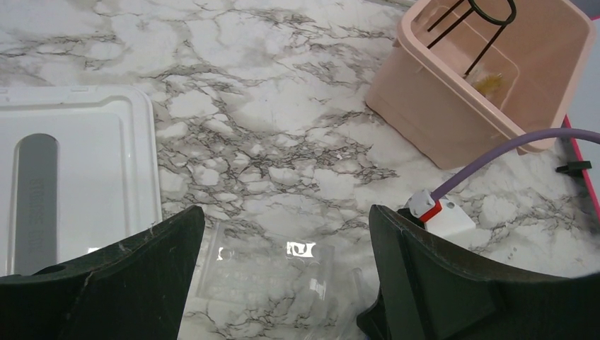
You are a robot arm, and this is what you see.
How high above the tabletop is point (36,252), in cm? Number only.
1.7
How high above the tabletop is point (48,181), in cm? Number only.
1.7
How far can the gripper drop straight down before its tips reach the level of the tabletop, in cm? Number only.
21.6
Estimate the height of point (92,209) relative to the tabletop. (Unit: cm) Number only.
1.6
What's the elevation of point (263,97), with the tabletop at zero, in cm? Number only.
0.0
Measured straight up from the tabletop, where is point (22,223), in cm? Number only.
1.7
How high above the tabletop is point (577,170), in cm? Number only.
2.4
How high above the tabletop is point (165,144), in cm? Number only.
0.0
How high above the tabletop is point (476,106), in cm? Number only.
13.9
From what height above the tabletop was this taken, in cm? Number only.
36.0
